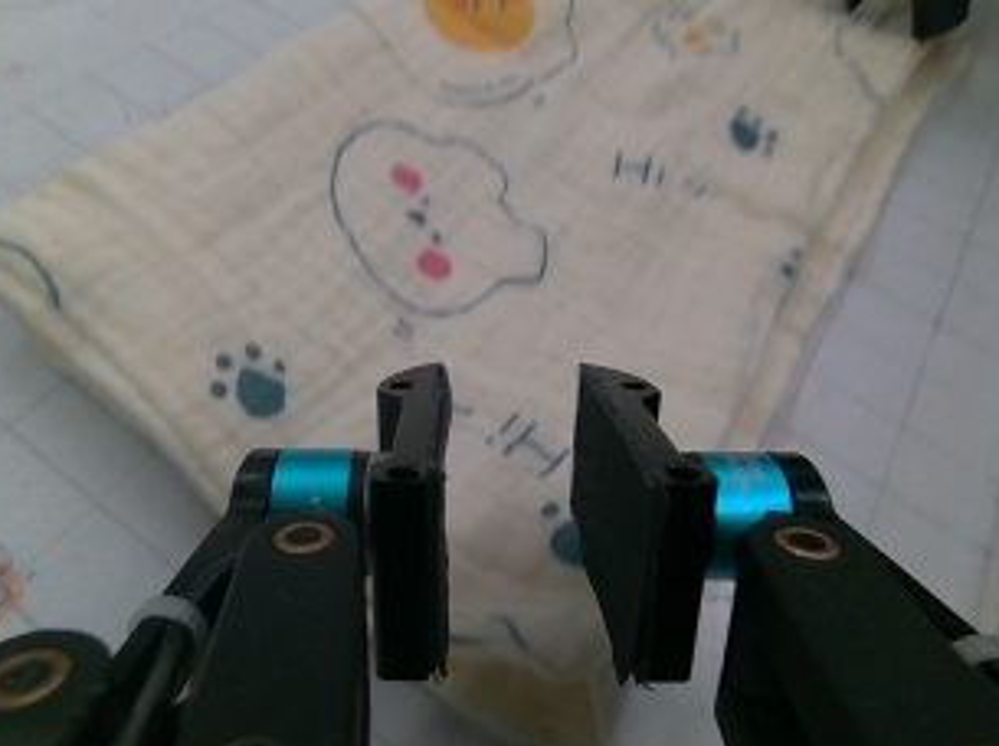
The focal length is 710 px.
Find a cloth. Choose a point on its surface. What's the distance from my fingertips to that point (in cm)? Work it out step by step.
Where the fingertips would meet: pixel (503, 439), depth ~ 11.4 cm
Cloth: pixel (512, 188), depth ~ 18.5 cm
Forward = object depth - fingertip depth = 18.5 - 11.4 = 7.1 cm
Right of the fingertips ~ 0.9 cm
Down from the fingertips ~ -6.1 cm
Distance = sqrt(forward**2 + right**2 + down**2) = sqrt(7.1**2 + 0.9**2 + (-6.1)**2) = 9.4 cm
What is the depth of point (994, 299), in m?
0.187
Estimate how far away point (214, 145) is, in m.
0.170
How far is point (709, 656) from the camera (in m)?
0.107
